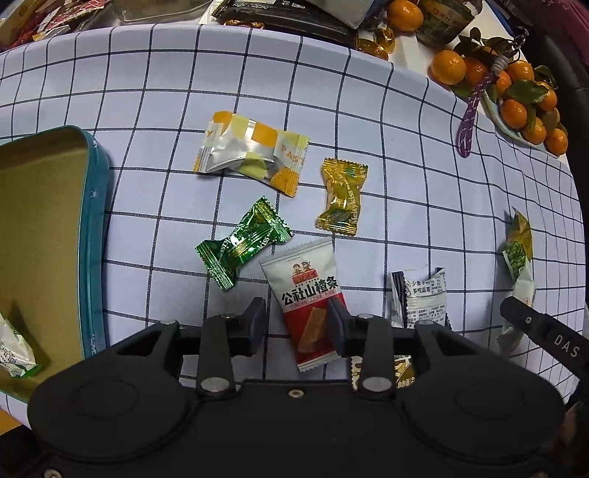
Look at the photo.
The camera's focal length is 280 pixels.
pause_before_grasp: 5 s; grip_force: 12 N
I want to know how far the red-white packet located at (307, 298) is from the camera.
Depth: 6.6 inches.
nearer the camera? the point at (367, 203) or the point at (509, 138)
The point at (367, 203) sits closer.
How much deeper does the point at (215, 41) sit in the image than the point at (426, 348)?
It's 3.7 inches farther away.
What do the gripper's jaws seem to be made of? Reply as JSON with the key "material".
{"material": "plastic"}
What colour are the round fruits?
Orange
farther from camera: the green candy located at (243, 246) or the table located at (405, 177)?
The table is the farther one.
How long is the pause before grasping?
The pause before grasping is 5 s.
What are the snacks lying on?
They are lying on a white cloth with a dark grid pattern.
